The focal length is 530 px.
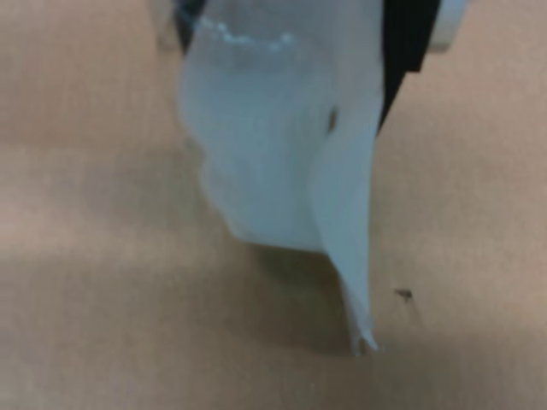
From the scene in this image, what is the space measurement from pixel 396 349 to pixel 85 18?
116 mm

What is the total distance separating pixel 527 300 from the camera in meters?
0.124

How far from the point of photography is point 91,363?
0.103m

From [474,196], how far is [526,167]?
19 millimetres

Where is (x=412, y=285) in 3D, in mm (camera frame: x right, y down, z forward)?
(31, 19, 121)

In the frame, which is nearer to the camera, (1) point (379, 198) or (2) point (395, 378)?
(2) point (395, 378)

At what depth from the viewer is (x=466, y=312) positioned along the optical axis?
0.395 ft

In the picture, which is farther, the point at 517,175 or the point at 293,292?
the point at 517,175

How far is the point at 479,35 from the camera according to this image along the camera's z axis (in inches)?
6.39

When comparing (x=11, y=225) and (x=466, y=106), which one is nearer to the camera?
(x=11, y=225)

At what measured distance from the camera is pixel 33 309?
0.106 m

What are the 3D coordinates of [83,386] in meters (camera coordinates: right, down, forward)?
(-0.036, 0.035, 0.101)

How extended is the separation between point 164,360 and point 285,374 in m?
0.025

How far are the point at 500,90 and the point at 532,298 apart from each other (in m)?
0.063

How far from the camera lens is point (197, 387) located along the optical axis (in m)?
0.104

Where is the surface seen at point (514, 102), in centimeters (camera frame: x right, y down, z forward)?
(6.9, -2.9, 15.4)

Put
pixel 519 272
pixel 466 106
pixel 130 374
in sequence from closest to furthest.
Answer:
pixel 130 374
pixel 519 272
pixel 466 106

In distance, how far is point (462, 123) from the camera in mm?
146

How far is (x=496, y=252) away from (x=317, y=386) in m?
0.056

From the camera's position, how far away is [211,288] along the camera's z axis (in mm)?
114

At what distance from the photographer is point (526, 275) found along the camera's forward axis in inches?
5.03

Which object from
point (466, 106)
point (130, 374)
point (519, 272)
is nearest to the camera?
point (130, 374)
